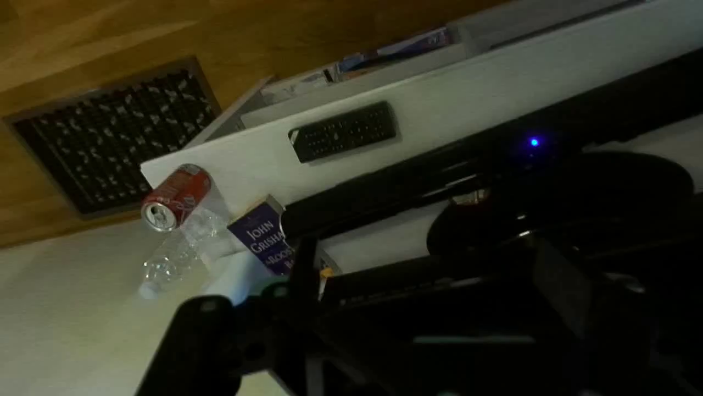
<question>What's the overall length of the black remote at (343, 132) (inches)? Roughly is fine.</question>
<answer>~7 inches</answer>
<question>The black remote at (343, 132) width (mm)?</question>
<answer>~59 millimeters</answer>
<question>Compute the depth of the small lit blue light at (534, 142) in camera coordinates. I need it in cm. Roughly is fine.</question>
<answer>~53 centimeters</answer>
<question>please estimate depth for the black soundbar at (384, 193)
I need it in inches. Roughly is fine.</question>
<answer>~24 inches</answer>
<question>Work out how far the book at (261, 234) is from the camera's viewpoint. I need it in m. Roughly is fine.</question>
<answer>~0.74 meters</answer>
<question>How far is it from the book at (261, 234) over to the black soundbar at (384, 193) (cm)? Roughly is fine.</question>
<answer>~26 centimeters</answer>
